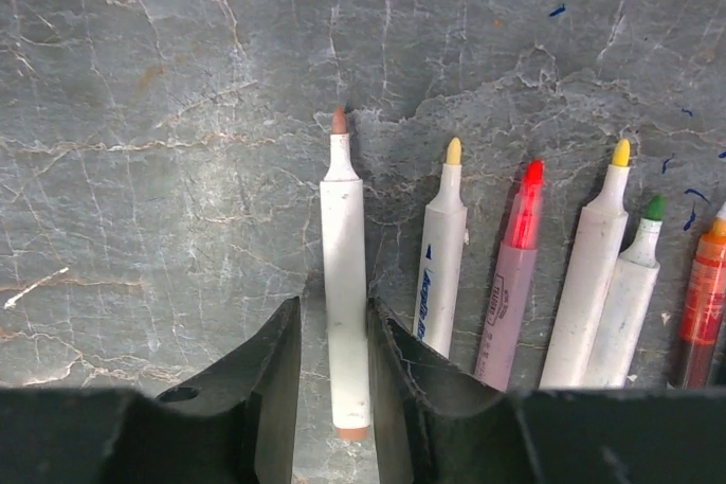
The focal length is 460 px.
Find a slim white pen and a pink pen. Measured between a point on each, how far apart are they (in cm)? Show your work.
Slim white pen: at (340, 185), depth ≈ 13.3 cm
Pink pen: at (518, 253), depth ≈ 13.9 cm
Offset in the image plane ≈ 5.8 cm
Depth offset = 13.9 − 13.3 = 0.6 cm
Total distance = √(offset in the image plane² + depth offset²) = √(5.8² + 0.6²) = 5.8 cm
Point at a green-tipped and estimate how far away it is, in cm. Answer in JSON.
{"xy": [657, 203], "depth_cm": 13.5}
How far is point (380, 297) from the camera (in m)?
0.16
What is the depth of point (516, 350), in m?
0.16
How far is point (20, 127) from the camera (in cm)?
14.9
